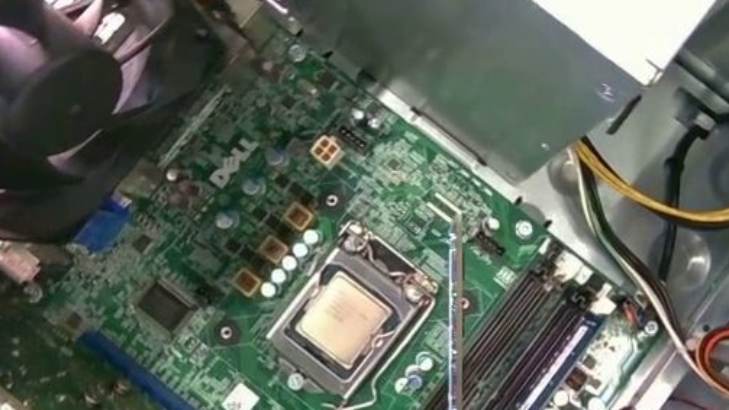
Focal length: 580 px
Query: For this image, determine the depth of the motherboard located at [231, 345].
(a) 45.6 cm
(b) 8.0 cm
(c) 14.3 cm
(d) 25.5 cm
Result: d
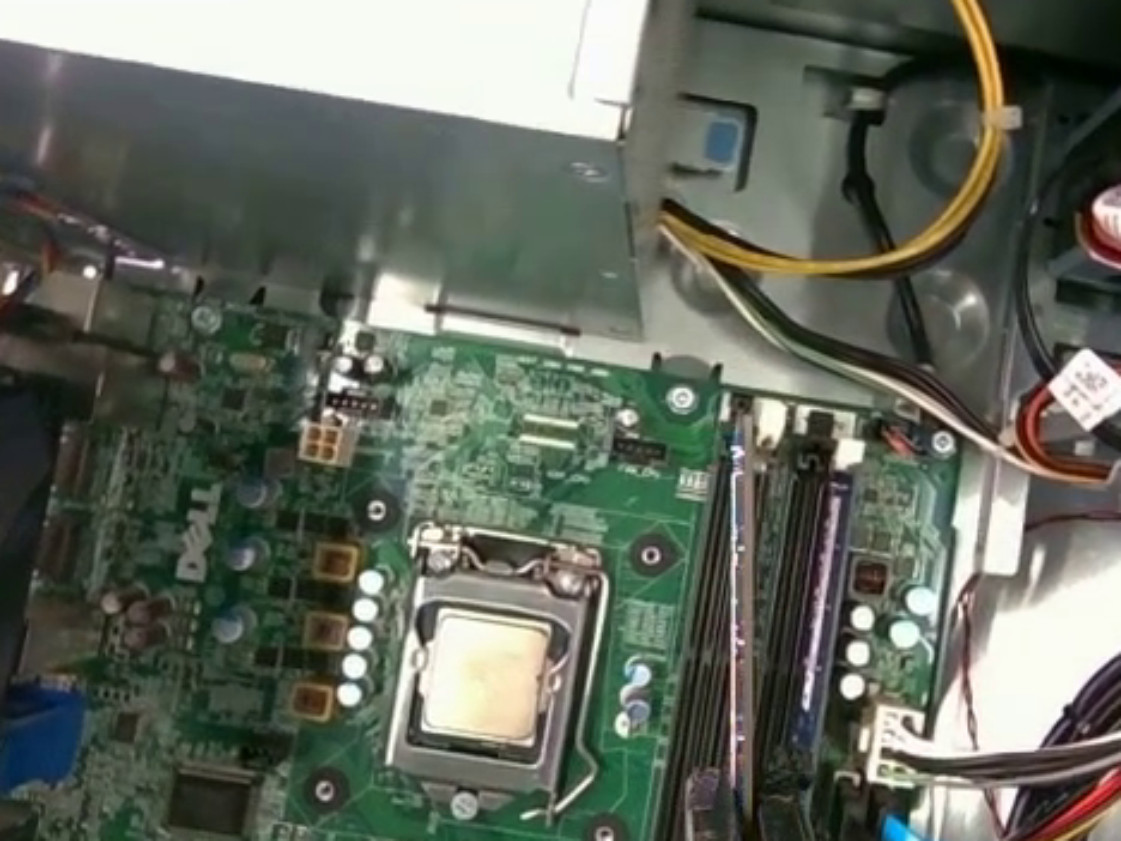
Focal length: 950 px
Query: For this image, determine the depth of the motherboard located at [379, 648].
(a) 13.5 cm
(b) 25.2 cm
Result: b
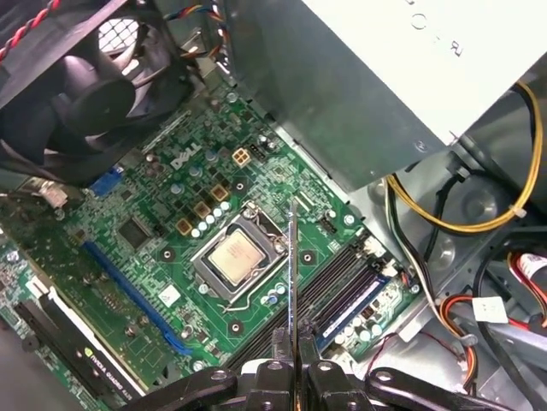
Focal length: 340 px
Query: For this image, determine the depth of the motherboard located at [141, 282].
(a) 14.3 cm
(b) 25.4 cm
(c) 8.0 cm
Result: b
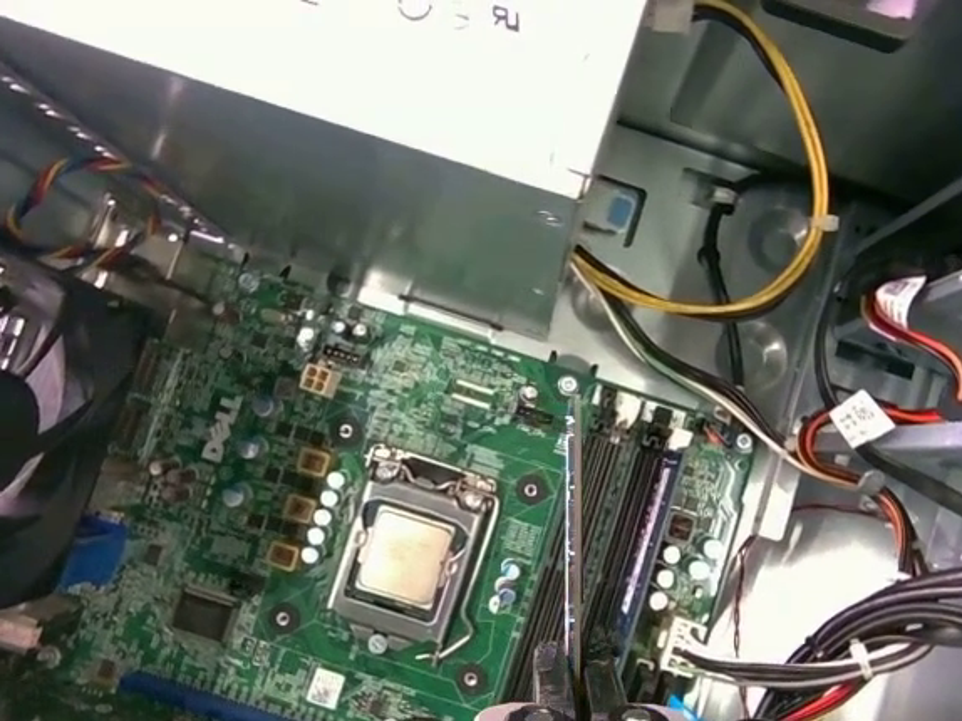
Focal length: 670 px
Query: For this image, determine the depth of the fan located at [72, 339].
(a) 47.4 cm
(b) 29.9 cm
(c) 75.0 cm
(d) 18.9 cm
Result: d
